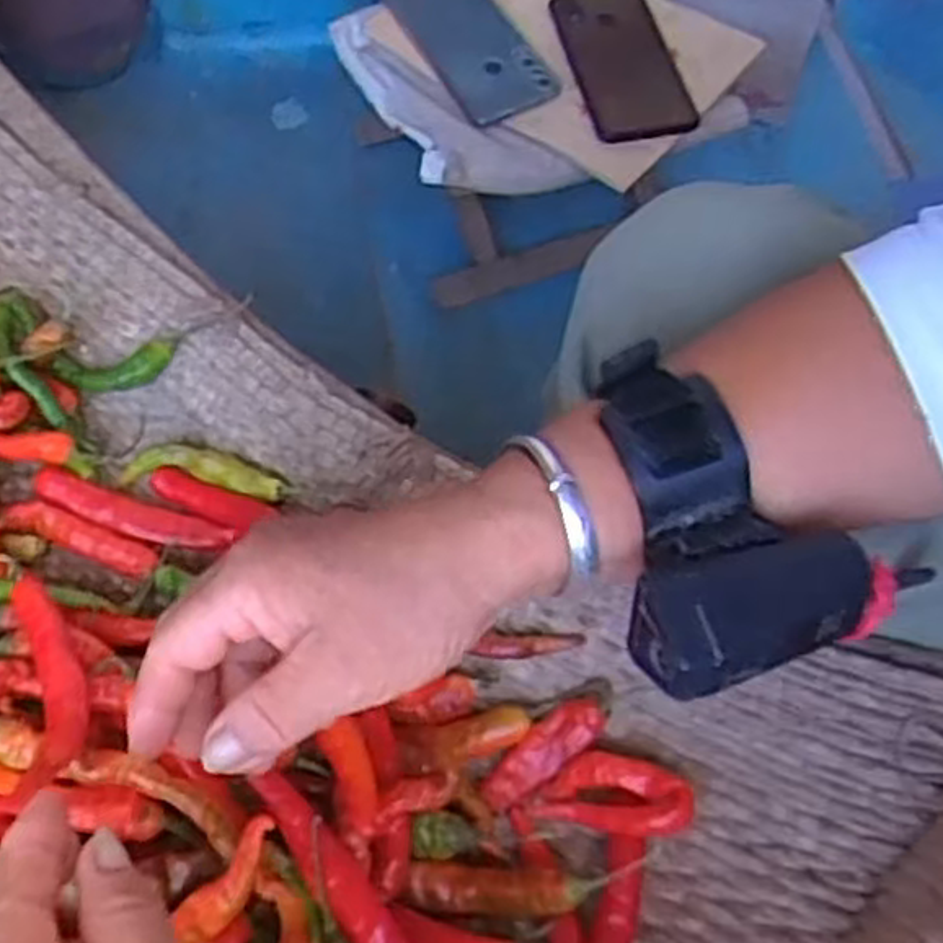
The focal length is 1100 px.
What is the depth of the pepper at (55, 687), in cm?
39.1
